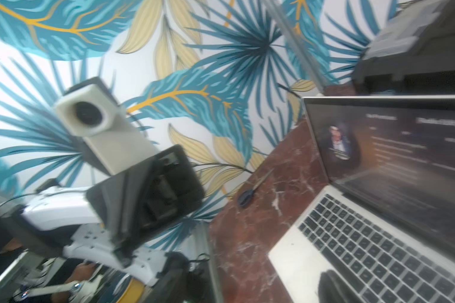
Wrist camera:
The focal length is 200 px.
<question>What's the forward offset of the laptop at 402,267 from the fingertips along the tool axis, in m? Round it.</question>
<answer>0.14 meters</answer>
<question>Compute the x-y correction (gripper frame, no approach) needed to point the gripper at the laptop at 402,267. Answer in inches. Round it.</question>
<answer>9 inches right, 6 inches down</answer>
